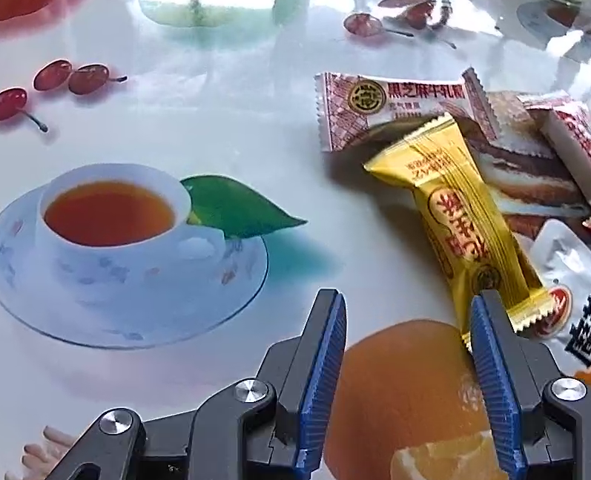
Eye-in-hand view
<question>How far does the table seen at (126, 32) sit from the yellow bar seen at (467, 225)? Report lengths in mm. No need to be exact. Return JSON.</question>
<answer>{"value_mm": 174}</answer>
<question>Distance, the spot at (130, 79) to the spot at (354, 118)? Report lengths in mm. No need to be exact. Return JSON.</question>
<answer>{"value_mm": 99}</answer>
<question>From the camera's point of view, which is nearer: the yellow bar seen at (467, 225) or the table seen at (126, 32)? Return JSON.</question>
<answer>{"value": "yellow bar"}</answer>
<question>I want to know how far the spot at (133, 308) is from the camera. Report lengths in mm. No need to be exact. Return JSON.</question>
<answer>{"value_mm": 143}</answer>
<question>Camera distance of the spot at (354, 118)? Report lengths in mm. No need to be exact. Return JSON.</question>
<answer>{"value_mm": 162}</answer>
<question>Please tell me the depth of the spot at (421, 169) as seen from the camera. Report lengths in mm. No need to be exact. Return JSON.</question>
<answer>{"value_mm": 148}</answer>
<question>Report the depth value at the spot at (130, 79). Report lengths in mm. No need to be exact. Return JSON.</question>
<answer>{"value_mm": 180}</answer>
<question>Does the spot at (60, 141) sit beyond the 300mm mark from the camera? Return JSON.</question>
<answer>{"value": false}</answer>
